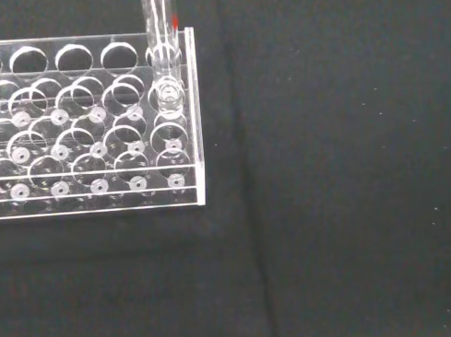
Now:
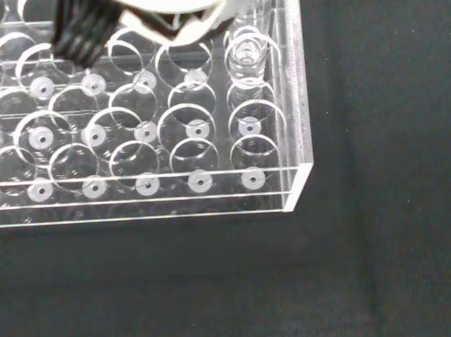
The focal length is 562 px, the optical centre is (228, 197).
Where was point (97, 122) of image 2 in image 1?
[62, 142]
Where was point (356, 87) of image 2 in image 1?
[249, 117]
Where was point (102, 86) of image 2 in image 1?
[66, 117]
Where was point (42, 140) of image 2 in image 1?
[21, 157]
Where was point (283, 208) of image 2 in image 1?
[197, 202]
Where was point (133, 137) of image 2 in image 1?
[88, 152]
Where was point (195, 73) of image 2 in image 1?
[133, 107]
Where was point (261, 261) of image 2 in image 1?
[182, 241]
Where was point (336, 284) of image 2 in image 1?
[235, 255]
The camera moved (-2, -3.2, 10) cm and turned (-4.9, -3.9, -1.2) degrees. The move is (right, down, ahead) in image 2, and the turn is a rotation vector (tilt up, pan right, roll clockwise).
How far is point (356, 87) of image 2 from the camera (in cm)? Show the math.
Match in image 1: (249, 117)
Lens distortion: small
With the camera's turn undone = (249, 117) rotated by (4.9, 3.9, 1.2) degrees = (290, 68)
Shift in x = 290 - 356 = -66 px
Pixels from centre = 290 - 228 = 62 px
Depth = (focal length × move right - pixels from centre × move ahead) / shift = (562 × (-2) - 62 × 10) / (-66) = (-1124 - 620) / (-66) = -1744 / (-66) = 26.4 cm
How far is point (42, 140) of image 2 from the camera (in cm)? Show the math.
Match in image 1: (21, 157)
Lens distortion: small
With the camera's turn undone = (21, 157) rotated by (4.9, 3.9, 1.2) degrees = (63, 106)
Shift in y = 106 - 140 = -34 px
Pixels from centre = 106 - 197 = -91 px
Depth = (focal length × move down - pixels from centre × move ahead) / shift = (562 × (-3.2) - (-91) × 10) / (-34) = (-1798.4 - (-910)) / (-34) = -888.4 / (-34) = 26.1 cm
